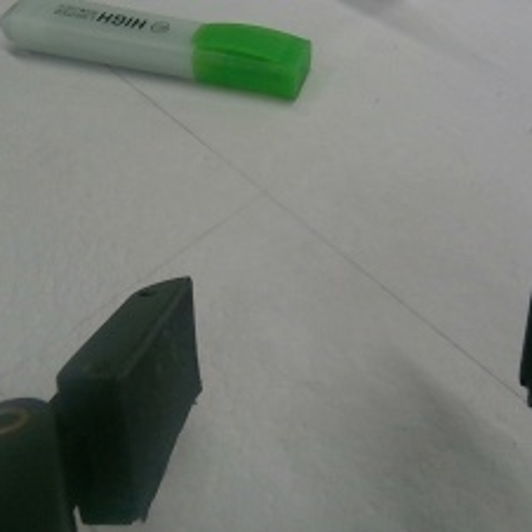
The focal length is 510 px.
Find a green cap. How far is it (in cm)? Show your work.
Pixel: (250, 57)
Opposite edges: (196, 48), (307, 69)
Size in pixels = √((307 - 196)² + (69 - 48)²) = 113 px
True size ≈ 4.1 cm
Depth = focal length · true size / size in pixels = 510 · 4.1 / 113 = 18.5 cm
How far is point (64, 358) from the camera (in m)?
0.135
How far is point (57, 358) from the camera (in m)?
0.135
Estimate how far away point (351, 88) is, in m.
0.196
